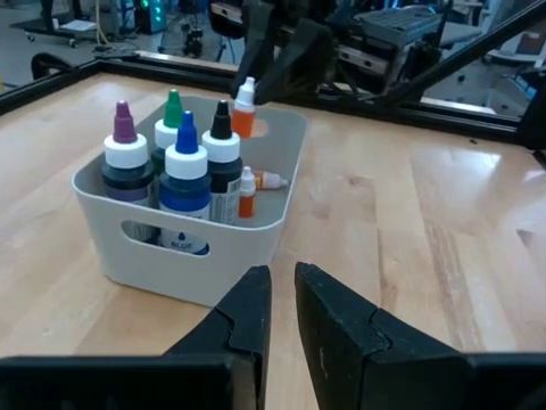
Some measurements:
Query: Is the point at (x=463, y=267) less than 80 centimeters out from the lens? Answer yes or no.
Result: Yes
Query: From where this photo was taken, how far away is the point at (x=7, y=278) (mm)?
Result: Around 254 millimeters
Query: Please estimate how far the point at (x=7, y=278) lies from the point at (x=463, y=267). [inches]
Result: Around 14.6 inches
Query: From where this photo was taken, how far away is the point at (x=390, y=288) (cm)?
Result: Around 30.2 centimeters
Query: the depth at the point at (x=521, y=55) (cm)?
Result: Around 344.6 centimeters
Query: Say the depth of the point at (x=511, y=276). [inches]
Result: Around 13.2 inches
